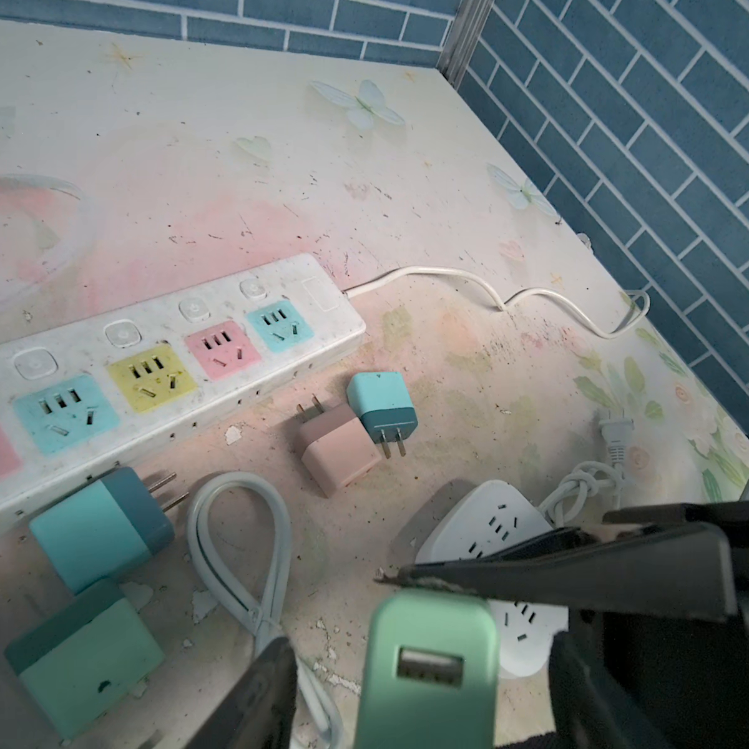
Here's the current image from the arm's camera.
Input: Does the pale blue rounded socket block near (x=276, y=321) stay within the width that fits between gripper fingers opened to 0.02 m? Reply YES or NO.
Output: NO.
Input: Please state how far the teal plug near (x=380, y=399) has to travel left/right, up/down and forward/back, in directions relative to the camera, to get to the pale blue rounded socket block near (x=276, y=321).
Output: Left: 0.072 m; up: 0.051 m; back: 0.010 m.
